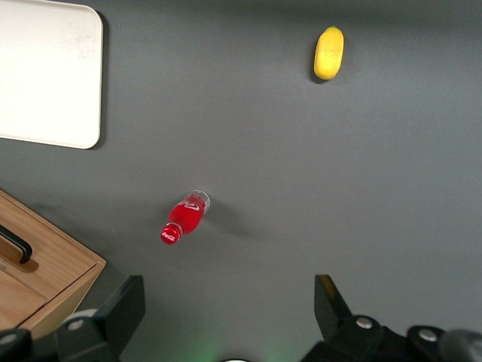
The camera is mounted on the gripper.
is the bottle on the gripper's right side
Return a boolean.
false
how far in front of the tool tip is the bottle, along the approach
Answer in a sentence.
Projected onto the approach axis, the distance from the fingertips to the bottle comes to 31.8 cm.
